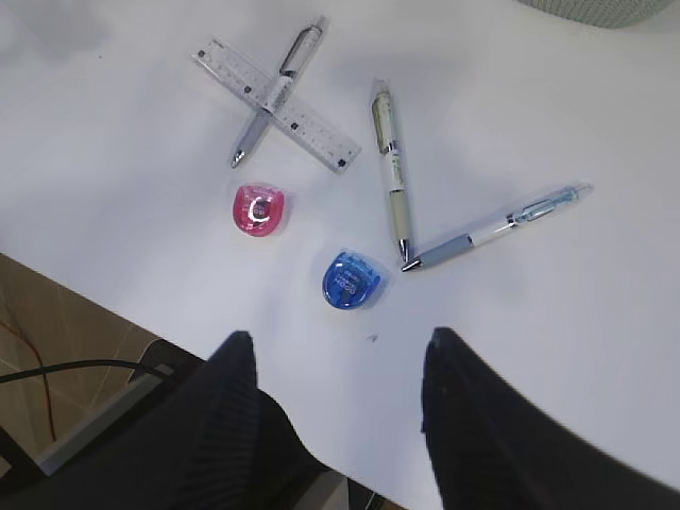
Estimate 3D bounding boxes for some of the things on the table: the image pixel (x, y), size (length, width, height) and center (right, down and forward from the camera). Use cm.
1. blue plastic sharpener: [350, 281]; [4.1, 3.7, 2.0]; [0.8, 2.2, 39.5] cm

